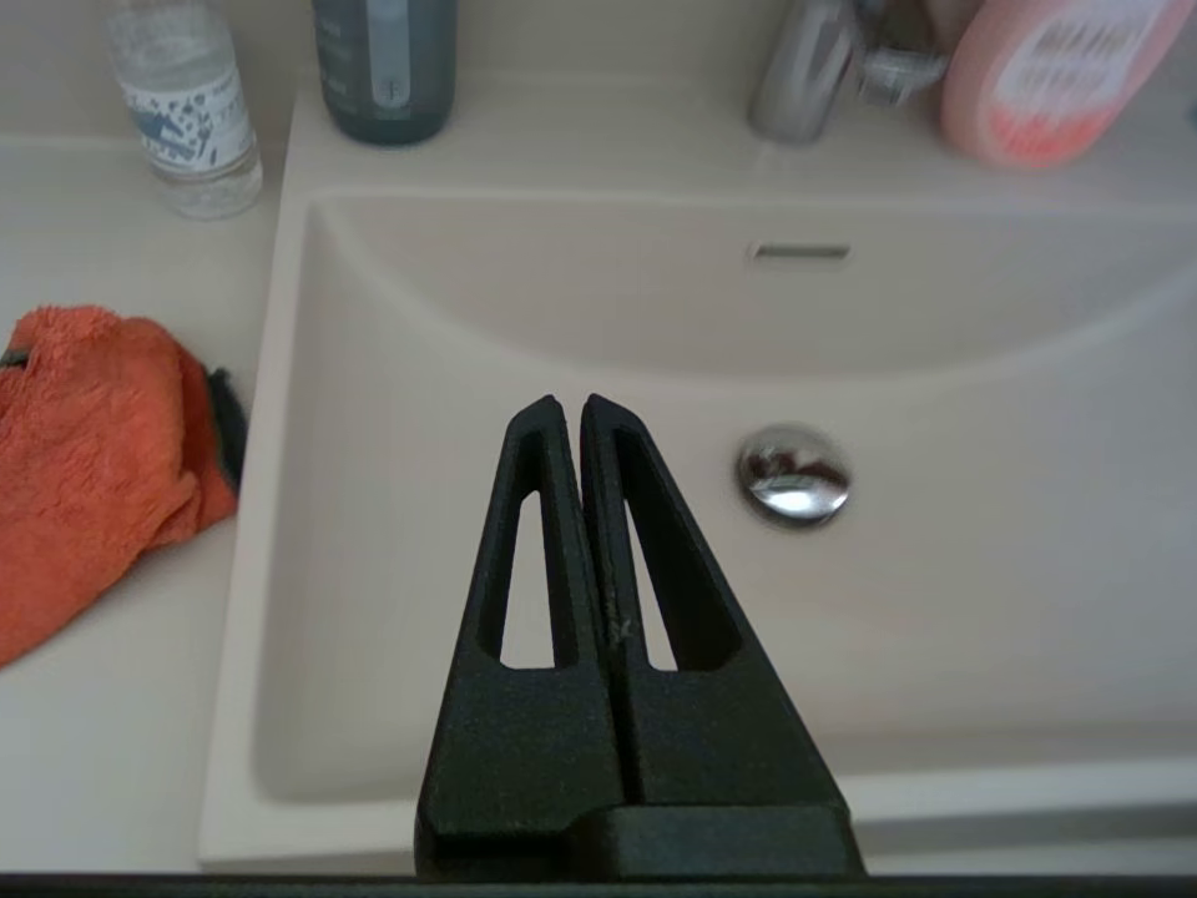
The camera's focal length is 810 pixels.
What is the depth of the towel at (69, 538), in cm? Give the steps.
True size ≈ 16.1 cm
Opposite edges: (14, 661), (165, 328)
Size in pixels = √((165 − 14)² + (661 − 328)²) = 366 px
Depth = focal length × true size ÷ size in pixels = 810 × 16.1 ÷ 366 = 35.6 cm
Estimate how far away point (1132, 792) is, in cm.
28.6
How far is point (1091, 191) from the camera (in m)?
0.489
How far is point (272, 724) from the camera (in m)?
0.297
